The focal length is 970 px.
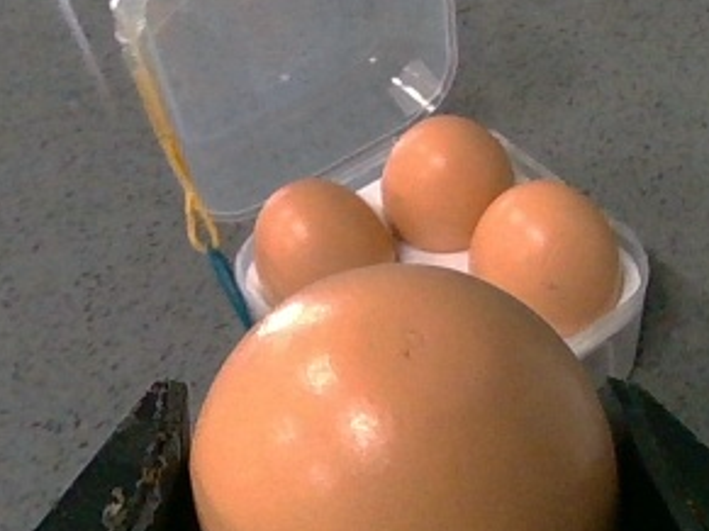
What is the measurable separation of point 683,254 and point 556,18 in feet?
0.497

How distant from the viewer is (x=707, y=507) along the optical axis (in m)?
0.081

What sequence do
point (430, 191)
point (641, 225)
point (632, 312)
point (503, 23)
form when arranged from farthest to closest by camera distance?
1. point (503, 23)
2. point (641, 225)
3. point (430, 191)
4. point (632, 312)

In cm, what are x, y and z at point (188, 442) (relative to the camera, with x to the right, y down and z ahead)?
(-1.7, 1.8, 9.7)

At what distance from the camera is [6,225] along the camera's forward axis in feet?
1.293

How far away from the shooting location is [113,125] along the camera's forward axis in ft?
1.411

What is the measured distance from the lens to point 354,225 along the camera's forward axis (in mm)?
281

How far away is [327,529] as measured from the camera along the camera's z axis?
0.267 ft

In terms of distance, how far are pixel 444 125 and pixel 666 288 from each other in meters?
0.087

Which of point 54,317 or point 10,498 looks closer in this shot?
point 10,498

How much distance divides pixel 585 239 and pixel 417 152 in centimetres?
6.1

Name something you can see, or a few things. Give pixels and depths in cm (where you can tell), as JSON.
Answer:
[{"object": "box", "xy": [308, 15]}, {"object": "egg", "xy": [400, 502], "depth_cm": 8.1}]

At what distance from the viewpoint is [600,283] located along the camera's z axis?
256 mm

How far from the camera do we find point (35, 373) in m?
0.333

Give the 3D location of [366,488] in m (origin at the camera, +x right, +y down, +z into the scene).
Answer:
(0.001, 0.018, 0.081)

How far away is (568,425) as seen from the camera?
0.088 meters

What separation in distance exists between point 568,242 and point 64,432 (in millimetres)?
170
